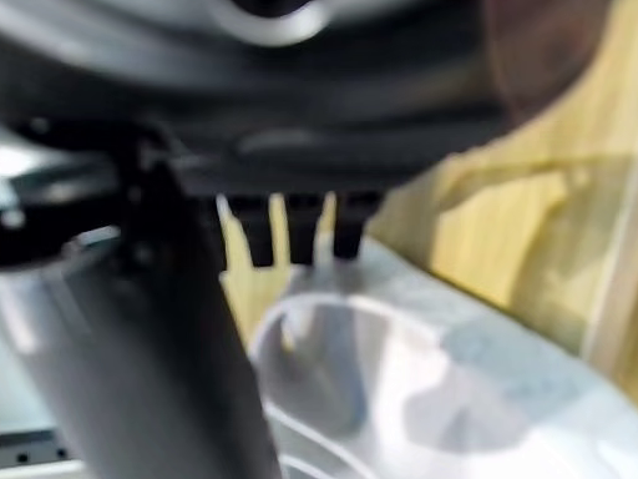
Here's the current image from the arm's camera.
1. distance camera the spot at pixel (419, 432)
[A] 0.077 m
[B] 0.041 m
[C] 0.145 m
[C]
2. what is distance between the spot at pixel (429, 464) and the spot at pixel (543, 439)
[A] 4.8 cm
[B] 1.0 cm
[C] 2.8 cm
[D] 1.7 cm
[A]
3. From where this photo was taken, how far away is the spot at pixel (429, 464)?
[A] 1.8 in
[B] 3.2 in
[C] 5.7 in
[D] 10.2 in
[C]
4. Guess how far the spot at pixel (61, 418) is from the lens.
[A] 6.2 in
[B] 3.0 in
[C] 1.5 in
[B]
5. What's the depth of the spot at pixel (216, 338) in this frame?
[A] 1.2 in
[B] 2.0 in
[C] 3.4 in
[C]
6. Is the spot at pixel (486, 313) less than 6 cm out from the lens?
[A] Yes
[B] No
[B]
